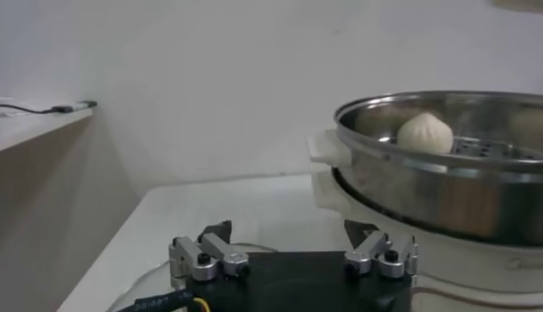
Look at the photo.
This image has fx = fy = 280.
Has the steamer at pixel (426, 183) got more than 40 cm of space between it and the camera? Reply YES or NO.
NO
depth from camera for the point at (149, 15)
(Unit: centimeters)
57.8 cm
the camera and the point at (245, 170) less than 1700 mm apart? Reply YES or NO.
YES
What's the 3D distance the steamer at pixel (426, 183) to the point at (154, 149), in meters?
0.610 m
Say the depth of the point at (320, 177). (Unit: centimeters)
38.8 cm
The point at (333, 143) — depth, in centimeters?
32.5 cm
